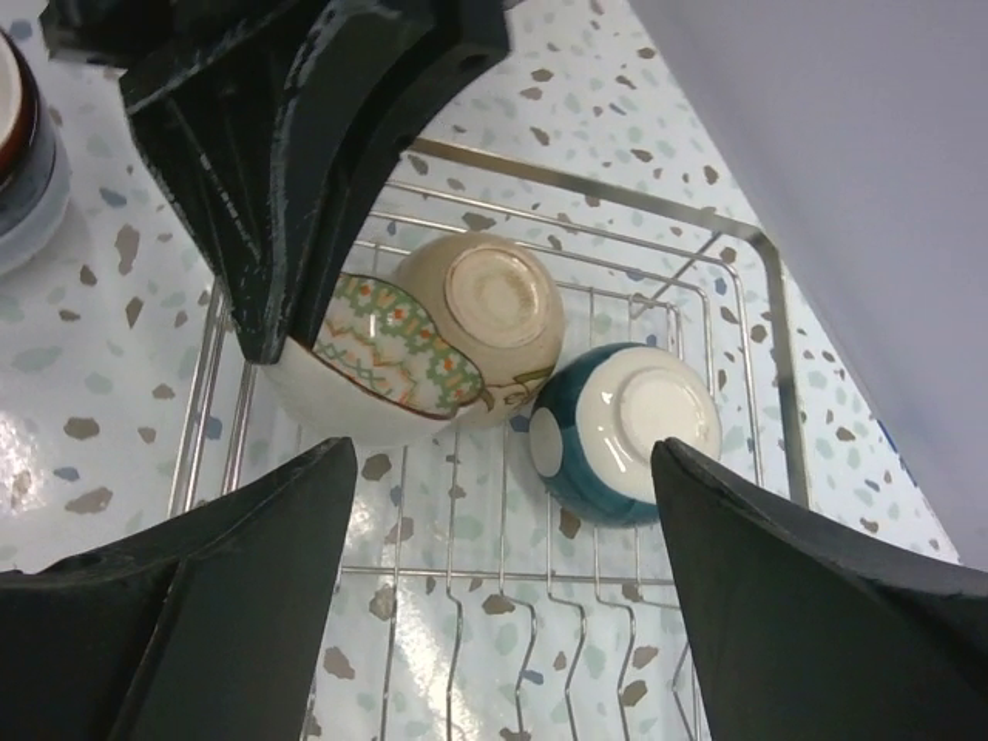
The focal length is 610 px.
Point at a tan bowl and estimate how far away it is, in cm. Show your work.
Position in the image: (491, 300)
Endpoints: (452, 237), (531, 396)
Size in the image = sqrt((531 - 452)**2 + (396 - 237)**2) = 178 px
Real size ~ 9.7 cm
Depth = focal length * real size / size in the image = 610 * 9.7 / 178 = 33.2 cm
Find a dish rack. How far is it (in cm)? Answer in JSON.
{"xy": [491, 616], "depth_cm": 36.3}
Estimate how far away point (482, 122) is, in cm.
46.1
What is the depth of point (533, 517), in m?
0.389
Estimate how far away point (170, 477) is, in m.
0.325
